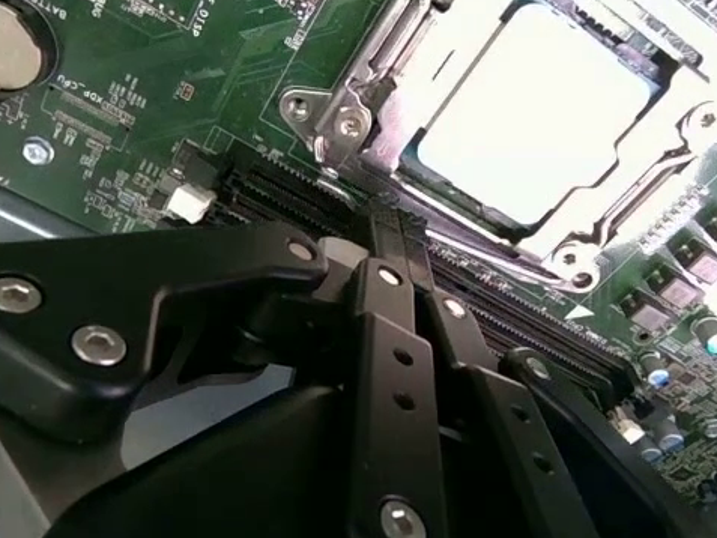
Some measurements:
<question>how far away is the motherboard socket seen at (x=356, y=98) from the camera in this shot
Give it in mm. No need to be exact.</question>
<answer>139 mm</answer>
<question>Please compare the cpu seen at (x=537, y=114) and the spot at pixel (x=68, y=293) and say which is nearer to the camera.</question>
<answer>the spot at pixel (x=68, y=293)</answer>
<question>Please tell me the depth of the spot at pixel (x=158, y=99) as seen from the camera. Give it in mm. No need to be exact.</question>
<answer>145 mm</answer>
